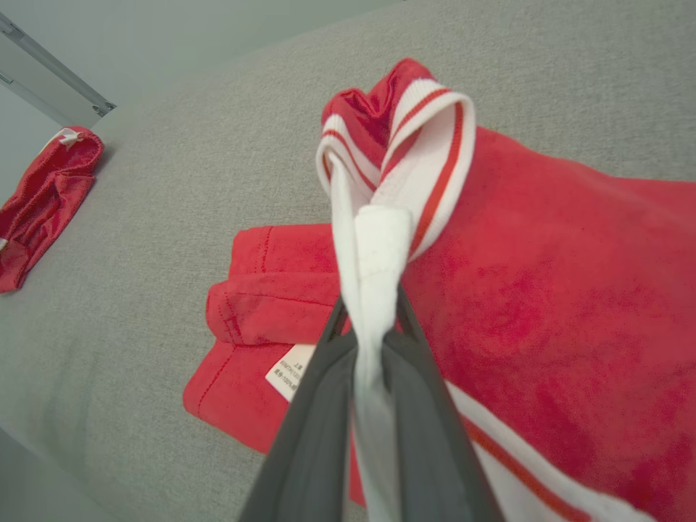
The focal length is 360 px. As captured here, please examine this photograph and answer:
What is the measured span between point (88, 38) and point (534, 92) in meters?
0.996

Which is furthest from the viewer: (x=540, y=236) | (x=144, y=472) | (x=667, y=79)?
(x=144, y=472)

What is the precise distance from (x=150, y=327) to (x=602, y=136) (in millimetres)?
323

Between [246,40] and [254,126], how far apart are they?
54.2 centimetres

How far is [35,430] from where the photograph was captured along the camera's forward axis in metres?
0.303

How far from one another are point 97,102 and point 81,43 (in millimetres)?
199

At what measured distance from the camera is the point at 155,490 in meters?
0.222

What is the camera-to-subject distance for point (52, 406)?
0.993 ft

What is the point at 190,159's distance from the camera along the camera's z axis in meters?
0.353

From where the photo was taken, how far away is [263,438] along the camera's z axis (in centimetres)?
17.9

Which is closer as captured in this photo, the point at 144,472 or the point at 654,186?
the point at 654,186

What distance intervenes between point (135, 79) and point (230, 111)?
74.1 cm

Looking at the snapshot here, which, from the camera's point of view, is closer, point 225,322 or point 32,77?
point 225,322

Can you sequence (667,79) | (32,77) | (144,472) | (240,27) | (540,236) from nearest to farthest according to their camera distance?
(540,236) → (667,79) → (144,472) → (240,27) → (32,77)

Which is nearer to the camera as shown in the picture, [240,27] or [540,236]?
[540,236]

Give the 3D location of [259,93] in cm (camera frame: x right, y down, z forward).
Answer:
(-8.7, -16.6, 35.1)

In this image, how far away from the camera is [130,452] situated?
0.242m

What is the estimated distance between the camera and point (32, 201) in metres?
0.422

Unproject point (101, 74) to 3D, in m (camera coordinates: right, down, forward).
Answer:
(-0.625, -0.475, 0.897)

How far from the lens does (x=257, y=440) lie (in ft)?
0.595

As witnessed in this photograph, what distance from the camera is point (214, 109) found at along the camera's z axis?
1.250ft

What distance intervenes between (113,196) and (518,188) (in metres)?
0.419

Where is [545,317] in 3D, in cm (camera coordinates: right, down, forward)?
(7.7, 2.2, 13.6)
